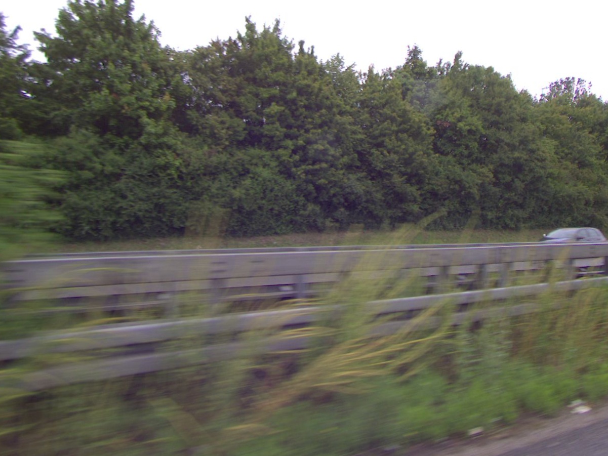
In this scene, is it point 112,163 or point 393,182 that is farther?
point 393,182

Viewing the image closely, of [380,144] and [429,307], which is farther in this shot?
[380,144]

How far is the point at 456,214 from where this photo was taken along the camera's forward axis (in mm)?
38674

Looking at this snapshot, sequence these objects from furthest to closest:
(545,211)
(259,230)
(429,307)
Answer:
(545,211) → (259,230) → (429,307)

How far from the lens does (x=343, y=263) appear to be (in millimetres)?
4161

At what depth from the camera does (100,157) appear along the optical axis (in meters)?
24.1

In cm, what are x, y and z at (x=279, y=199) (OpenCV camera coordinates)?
(-150, -164, 2976)

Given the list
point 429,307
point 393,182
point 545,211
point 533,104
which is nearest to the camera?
point 429,307

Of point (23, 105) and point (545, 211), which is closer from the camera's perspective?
point (23, 105)

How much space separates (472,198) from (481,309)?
1409 inches

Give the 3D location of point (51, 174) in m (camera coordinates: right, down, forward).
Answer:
(-1.89, -0.38, 3.70)

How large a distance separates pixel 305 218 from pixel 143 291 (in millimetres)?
26801

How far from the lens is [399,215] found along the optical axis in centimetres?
3585

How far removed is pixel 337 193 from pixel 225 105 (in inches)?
347

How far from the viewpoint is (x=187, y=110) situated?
92.0ft

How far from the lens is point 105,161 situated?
2404cm

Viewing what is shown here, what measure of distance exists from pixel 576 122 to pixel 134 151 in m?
45.0

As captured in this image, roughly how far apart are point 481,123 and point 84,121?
98.1ft

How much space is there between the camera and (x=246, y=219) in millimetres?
28772

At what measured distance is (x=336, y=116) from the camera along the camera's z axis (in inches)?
1208

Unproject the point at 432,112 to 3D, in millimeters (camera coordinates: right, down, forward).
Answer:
(10405, -9004, 40152)

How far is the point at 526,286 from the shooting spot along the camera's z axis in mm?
4869

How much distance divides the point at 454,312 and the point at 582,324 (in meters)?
1.55
